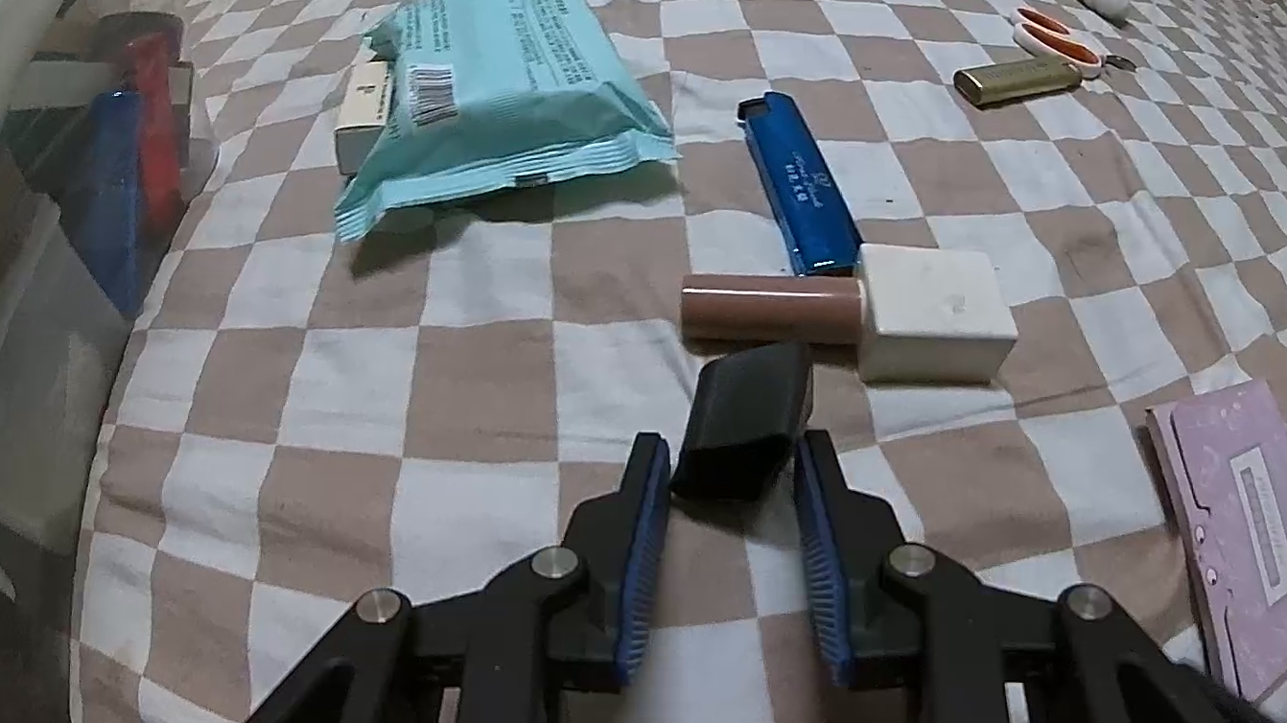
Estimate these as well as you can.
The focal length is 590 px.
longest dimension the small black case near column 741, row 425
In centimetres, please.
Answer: It's 3.4 centimetres long.
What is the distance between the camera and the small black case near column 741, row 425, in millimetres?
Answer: I'd estimate 109 millimetres.
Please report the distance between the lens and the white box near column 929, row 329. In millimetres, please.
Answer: Looks like 134 millimetres.
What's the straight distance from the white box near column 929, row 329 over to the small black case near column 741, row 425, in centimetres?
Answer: The distance is about 5.4 centimetres.
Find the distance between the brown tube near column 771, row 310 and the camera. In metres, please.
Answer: 0.141 metres from the camera.
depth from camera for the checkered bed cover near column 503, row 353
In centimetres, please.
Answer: About 14.2 centimetres.
